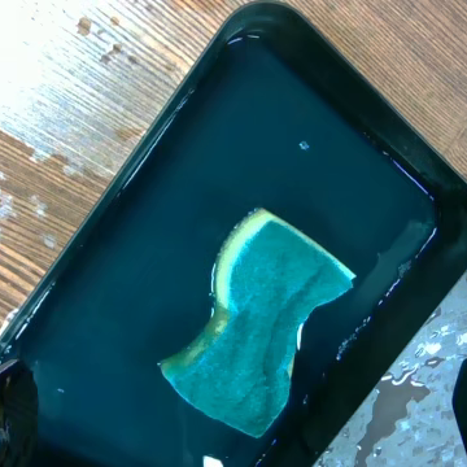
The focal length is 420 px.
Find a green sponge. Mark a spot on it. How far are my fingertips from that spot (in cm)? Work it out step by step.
Where the fingertips would meet: at (241, 383), depth: about 9.5 cm
Green sponge: at (278, 276), depth: about 22.3 cm
Forward = object depth - fingertip depth = 22.3 - 9.5 = 12.8 cm
Right of the fingertips: about 1.8 cm
Down from the fingertips: about -1.1 cm
Distance = sqrt(forward^2 + right^2 + down^2) = sqrt(12.8^2 + 1.8^2 + (-1.1)^2) = 13.0 cm
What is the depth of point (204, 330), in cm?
24.6
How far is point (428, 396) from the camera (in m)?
0.306
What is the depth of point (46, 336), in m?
0.229
